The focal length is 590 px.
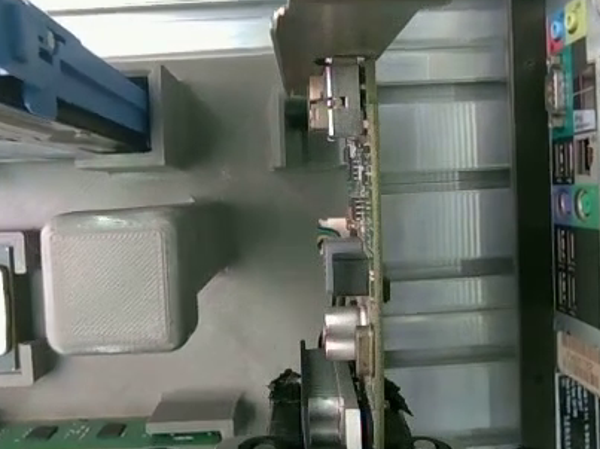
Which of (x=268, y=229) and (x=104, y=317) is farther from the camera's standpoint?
(x=268, y=229)

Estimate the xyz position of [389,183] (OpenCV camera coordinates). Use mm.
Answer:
(40, -18, 261)

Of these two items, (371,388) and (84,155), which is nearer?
(371,388)

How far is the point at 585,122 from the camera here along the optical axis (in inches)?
8.36

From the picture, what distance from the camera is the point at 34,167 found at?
0.251 metres

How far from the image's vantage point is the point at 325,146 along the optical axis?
0.245 metres

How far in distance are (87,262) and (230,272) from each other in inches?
5.60

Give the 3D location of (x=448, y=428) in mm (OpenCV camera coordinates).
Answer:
(68, 94, 266)

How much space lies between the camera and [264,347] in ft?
0.850

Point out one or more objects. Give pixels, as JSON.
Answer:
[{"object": "gpu", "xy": [365, 204]}]

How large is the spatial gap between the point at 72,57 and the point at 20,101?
0.027m

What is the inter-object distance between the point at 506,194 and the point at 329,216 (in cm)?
8.0

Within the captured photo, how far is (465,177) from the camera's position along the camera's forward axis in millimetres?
260

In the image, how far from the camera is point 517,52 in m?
0.240

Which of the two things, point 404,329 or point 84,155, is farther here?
point 404,329

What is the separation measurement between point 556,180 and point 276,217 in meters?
0.117

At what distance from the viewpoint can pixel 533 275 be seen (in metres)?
0.246

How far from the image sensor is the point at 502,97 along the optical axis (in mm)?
257
